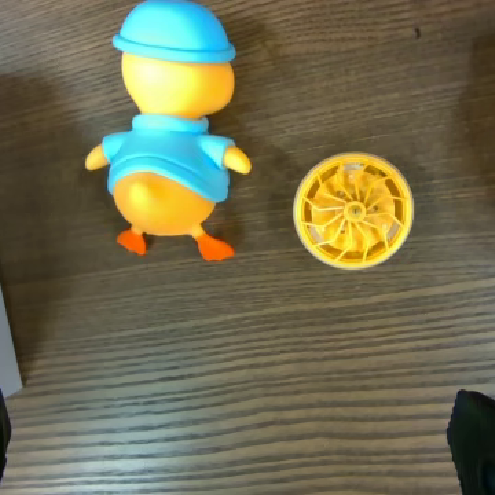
Is the yellow disc less broad than 26 millimeters?
[A] Yes
[B] No
[B]
Picture the camera frozen in place: which way must the yellow disc move to reach the horizontal centre of the image?
[A] right
[B] left
[B]
Does the duck have to move left or right to be centred horizontally in the picture?
[A] left
[B] right
[B]
